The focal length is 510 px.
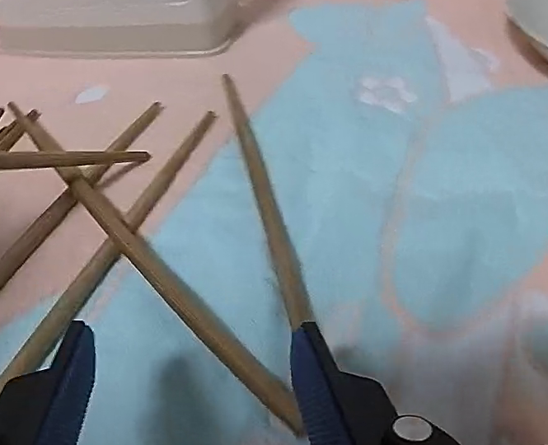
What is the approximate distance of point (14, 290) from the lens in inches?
7.07

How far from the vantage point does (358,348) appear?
15.9cm

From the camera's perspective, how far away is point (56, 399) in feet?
0.282

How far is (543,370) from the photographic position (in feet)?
0.480

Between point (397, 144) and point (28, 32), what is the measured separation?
27.4 centimetres

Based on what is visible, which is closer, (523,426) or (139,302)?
(523,426)

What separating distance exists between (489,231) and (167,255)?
12.9 cm

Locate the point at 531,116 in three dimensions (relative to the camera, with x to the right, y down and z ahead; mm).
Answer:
(145, -56, 253)

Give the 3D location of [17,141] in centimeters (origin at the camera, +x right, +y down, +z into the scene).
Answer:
(-14.1, -4.5, 25.3)

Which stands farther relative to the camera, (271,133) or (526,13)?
(526,13)

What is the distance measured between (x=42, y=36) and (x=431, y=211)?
0.291 metres

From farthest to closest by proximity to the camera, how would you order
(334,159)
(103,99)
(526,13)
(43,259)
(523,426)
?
(526,13) > (103,99) > (334,159) > (43,259) > (523,426)

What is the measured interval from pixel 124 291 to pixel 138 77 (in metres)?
0.167

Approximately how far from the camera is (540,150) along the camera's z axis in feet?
0.755

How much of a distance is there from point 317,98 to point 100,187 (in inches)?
4.94

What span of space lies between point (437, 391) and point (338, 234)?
0.074 meters

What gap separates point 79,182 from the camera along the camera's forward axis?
0.217 m

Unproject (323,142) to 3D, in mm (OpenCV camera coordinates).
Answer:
(24, -38, 240)

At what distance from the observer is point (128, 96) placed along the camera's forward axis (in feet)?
0.923

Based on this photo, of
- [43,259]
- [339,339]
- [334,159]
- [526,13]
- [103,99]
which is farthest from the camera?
[526,13]

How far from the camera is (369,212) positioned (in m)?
0.205

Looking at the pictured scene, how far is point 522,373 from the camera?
0.147m

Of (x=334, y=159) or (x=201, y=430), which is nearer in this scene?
(x=201, y=430)
